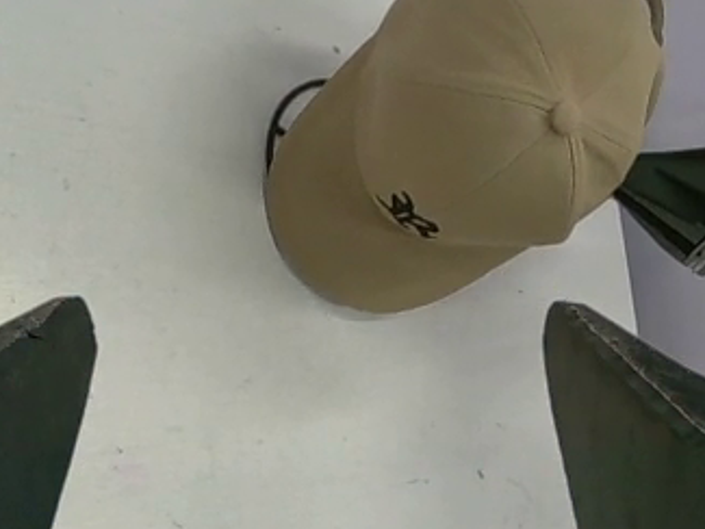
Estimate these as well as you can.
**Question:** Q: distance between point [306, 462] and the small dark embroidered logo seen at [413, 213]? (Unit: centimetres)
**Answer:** 18.9cm

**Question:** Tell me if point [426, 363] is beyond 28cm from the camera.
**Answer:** yes

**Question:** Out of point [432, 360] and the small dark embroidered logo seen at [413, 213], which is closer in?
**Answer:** the small dark embroidered logo seen at [413, 213]

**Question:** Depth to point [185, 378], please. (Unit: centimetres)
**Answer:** 51.3cm

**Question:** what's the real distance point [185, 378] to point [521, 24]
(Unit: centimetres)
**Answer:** 27.9cm

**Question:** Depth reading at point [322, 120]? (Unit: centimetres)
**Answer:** 52.0cm

